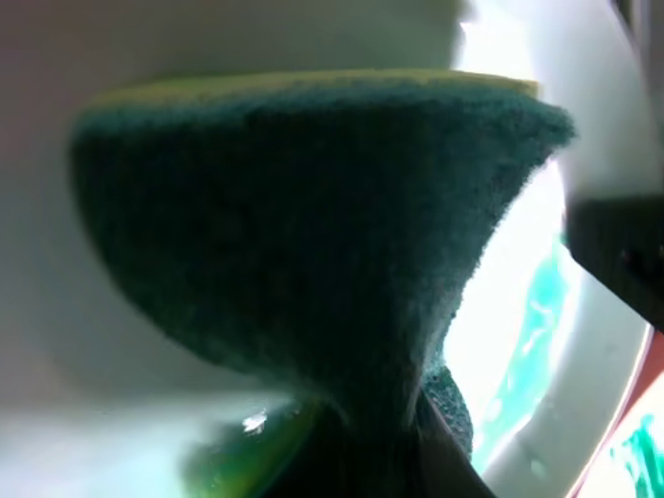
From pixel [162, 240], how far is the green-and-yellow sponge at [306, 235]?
~1.0 inches.
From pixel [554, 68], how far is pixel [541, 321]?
~2.6 inches.
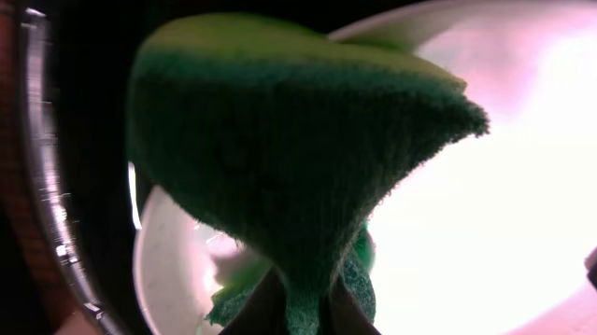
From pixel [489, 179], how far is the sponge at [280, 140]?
~3.0 inches.
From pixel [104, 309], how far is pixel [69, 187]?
~2.1 inches.
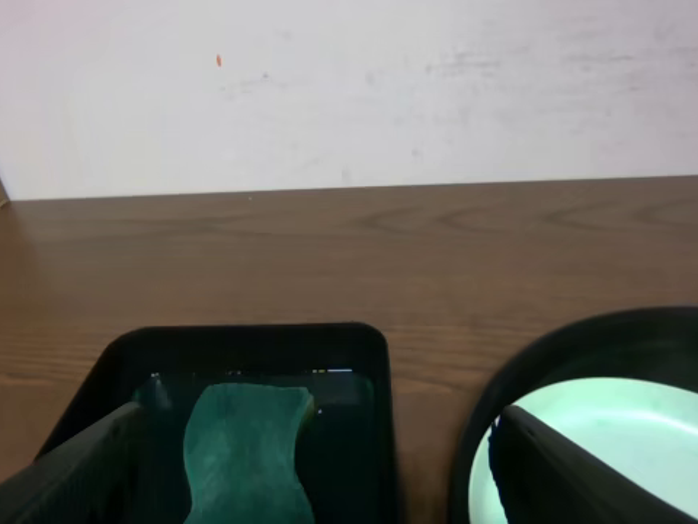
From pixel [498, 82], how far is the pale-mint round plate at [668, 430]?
~15.8 inches.
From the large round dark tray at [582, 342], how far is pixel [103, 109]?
~23.1 inches.
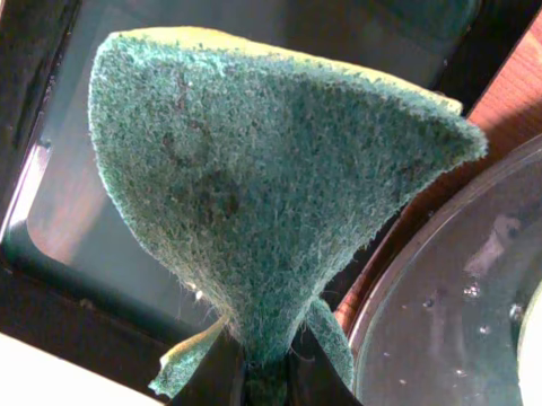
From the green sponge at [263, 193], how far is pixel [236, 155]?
~0.3 inches.
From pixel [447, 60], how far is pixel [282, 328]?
~6.6 inches.
